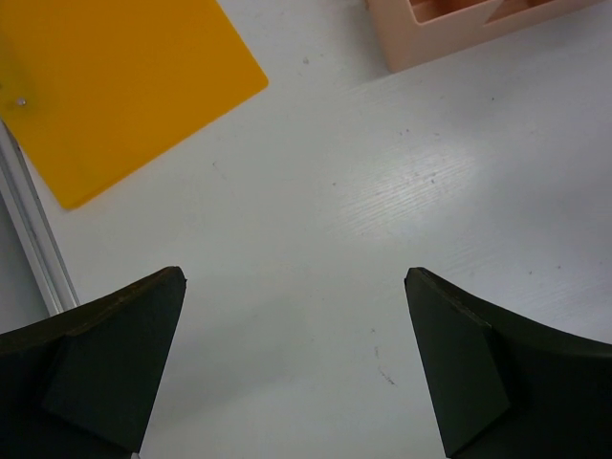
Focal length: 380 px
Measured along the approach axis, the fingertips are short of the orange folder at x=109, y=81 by 27.9 cm.
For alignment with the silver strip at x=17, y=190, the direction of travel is left.
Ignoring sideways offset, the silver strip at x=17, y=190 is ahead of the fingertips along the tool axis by 19.9 cm.
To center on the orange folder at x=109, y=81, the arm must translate left.
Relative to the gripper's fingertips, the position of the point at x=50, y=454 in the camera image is lower.
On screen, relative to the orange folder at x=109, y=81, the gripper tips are lower.
